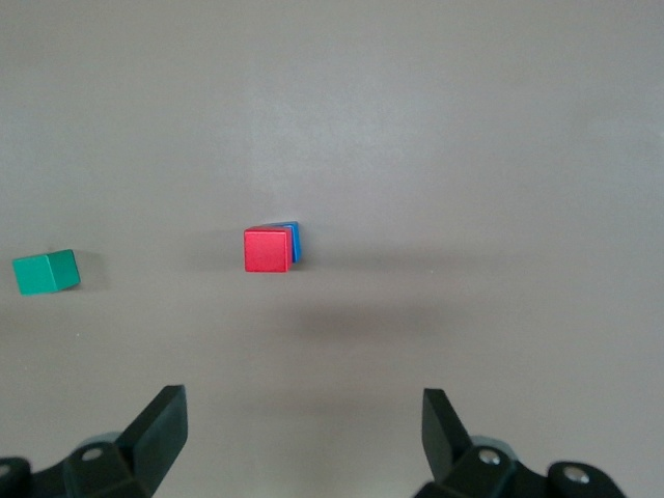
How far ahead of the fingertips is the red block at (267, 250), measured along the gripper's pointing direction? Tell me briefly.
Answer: 299mm more.
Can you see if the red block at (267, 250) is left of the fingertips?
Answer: Yes.
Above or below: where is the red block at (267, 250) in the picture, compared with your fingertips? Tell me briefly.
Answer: In the picture, the red block at (267, 250) is above the fingertips.
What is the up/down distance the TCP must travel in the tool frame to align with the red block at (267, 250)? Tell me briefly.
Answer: 26mm up relative to the gripper axis.
